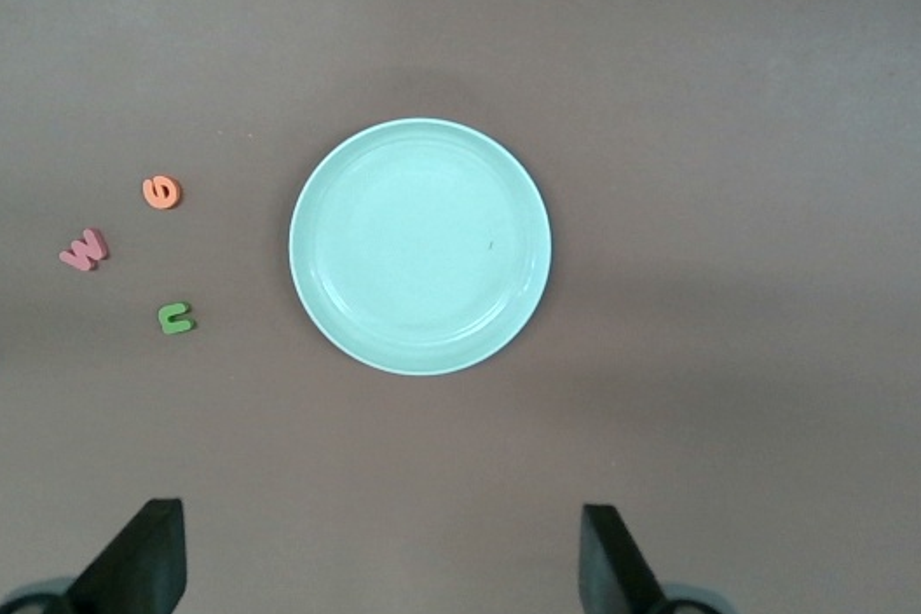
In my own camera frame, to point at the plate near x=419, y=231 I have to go up.
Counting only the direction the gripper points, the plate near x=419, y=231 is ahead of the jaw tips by 15 inches.
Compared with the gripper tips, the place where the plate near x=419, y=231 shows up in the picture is higher.
